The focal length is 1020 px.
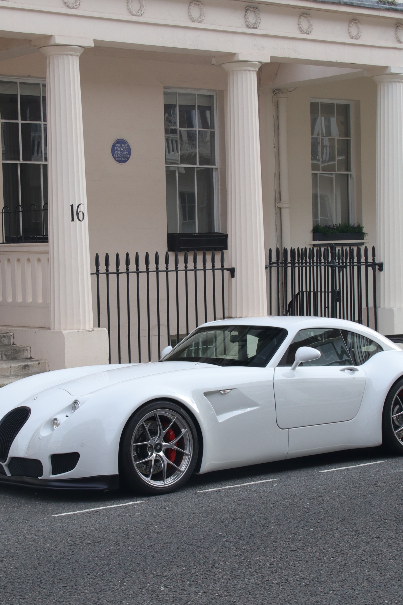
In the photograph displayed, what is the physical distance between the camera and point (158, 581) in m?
5.07

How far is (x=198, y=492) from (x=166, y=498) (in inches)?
11.8

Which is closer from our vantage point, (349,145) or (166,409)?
(166,409)

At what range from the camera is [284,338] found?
26.9 feet

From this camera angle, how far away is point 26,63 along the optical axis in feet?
50.7

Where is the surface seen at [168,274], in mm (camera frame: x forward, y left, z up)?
(14450, 468, 403)

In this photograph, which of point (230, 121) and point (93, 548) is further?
point (230, 121)

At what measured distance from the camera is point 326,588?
4903 millimetres

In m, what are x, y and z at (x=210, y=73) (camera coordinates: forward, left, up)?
(17.53, -0.15, 3.92)

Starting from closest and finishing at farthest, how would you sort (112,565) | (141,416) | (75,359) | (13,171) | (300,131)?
(112,565), (141,416), (75,359), (13,171), (300,131)

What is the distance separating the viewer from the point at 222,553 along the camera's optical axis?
18.2ft

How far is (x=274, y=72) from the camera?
1757cm

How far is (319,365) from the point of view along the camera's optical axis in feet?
26.9

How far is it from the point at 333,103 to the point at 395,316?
5.26 metres

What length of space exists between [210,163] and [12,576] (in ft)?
43.3

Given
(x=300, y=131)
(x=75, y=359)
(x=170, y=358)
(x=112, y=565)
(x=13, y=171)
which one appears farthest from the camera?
(x=300, y=131)

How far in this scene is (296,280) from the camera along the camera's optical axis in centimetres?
1778

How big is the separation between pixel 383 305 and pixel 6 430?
32.8 feet

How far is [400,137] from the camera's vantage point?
16093 millimetres

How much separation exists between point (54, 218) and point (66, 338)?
1512mm

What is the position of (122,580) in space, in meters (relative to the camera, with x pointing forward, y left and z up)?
(5.10, 0.40, -1.40)

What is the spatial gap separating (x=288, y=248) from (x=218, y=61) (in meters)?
4.42
